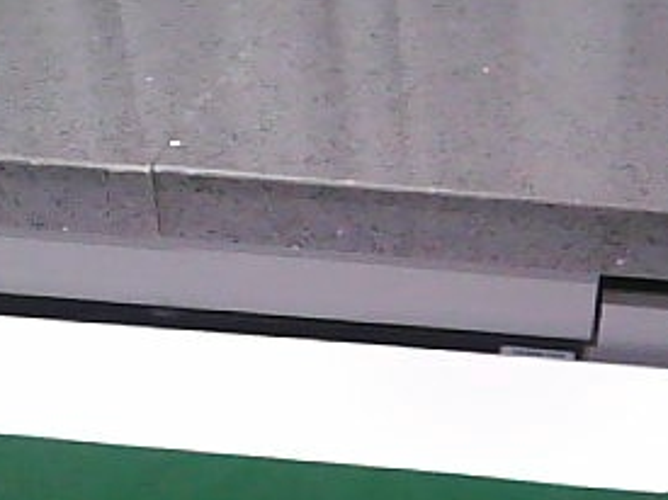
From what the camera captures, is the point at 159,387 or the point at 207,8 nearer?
the point at 159,387

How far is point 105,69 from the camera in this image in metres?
0.69

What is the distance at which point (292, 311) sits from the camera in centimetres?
63.4

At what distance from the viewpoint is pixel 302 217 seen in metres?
0.59

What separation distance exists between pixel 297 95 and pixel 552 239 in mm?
176

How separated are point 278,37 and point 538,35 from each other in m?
0.16

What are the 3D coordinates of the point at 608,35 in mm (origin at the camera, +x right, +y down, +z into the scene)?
(176, -138, 760)

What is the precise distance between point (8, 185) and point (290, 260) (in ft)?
0.46

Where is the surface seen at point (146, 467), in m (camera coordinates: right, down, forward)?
(-0.066, 0.078, 0.436)

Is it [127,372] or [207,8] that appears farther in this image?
[207,8]

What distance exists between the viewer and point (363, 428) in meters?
0.56

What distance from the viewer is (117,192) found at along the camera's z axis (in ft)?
1.97

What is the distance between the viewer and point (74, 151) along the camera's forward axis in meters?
0.60

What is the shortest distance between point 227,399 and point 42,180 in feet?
0.46

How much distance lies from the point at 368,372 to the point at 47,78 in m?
0.25

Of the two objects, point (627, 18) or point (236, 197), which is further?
point (627, 18)

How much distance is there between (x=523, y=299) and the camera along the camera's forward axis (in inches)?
23.88

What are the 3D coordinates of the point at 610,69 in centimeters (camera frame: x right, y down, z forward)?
(16.6, -10.9, 71.0)

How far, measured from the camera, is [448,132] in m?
0.63

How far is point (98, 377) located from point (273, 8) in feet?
0.98

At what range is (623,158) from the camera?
1.969 feet
